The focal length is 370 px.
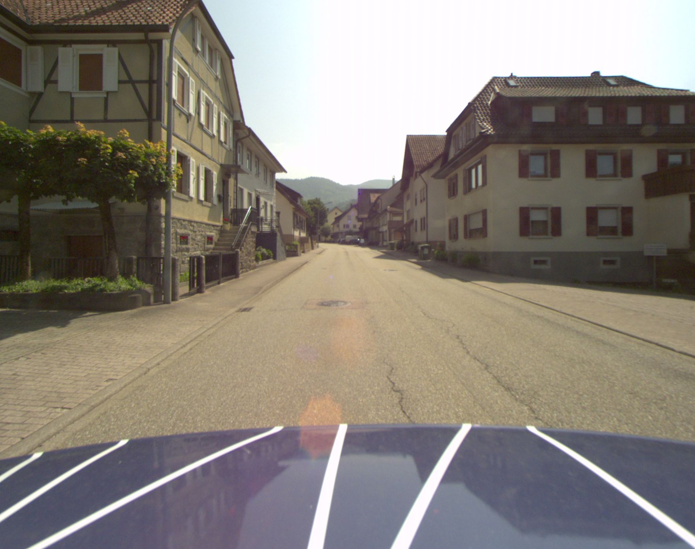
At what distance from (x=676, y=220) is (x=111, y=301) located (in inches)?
891

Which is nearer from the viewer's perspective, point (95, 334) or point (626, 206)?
point (95, 334)

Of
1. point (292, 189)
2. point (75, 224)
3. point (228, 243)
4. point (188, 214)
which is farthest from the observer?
point (292, 189)

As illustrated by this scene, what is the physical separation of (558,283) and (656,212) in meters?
8.15

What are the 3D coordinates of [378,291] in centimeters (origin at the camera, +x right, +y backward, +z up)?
(94, -1142, -49)

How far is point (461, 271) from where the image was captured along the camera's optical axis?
1831 centimetres

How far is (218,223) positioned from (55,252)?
5.97 metres

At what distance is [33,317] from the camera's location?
284 inches

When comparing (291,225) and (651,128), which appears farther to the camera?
(291,225)

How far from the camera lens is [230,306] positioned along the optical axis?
9.29 meters

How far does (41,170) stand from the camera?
6255mm

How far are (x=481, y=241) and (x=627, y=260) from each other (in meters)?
7.07

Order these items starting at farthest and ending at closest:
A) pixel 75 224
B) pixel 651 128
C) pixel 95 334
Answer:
pixel 651 128
pixel 75 224
pixel 95 334

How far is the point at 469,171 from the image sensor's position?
2224 centimetres

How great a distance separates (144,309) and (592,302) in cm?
1110

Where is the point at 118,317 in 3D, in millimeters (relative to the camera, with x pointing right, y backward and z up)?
(-4525, -7255, -824)

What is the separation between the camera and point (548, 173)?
18.5m

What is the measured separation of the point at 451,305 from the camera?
365 inches

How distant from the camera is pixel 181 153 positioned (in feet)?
38.8

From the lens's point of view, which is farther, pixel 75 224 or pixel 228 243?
pixel 228 243

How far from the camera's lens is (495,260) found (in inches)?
739

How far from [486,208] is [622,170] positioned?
6918mm

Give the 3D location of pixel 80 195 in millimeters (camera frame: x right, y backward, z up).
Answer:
(-4733, -6298, 1404)
